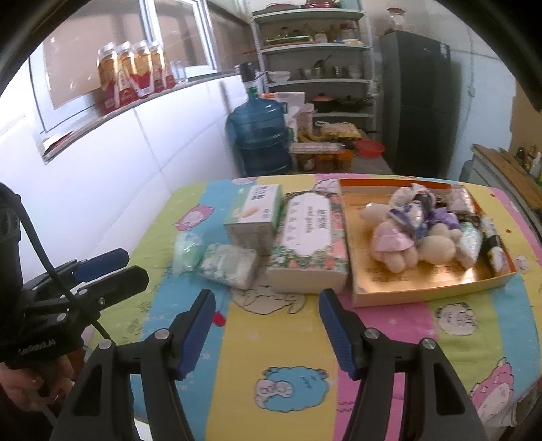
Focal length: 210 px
Q: Do you know how wide the soft white-green wrapped tissue pack at [229, 266] is? Answer in cm. Reply in plain English.
A: Measured across, the soft white-green wrapped tissue pack at [229, 266] comes to 6 cm.
Q: what depth is the striped cartoon-print tablecloth at [288, 366] at
Answer in cm. Reply in plain English.
A: Along the camera's viewing axis, the striped cartoon-print tablecloth at [288, 366] is 19 cm out.
Q: So which is further, the orange cardboard tray at [423, 288] or the soft white-green wrapped tissue pack at [229, 266]? Reply in plain English.
A: When the orange cardboard tray at [423, 288] and the soft white-green wrapped tissue pack at [229, 266] are compared by camera distance, the farther is the soft white-green wrapped tissue pack.
Q: Camera-to-floral tissue box at [310, 244] range? Answer in cm. Reply in plain English.
A: The scene depth at the floral tissue box at [310, 244] is 22 cm.
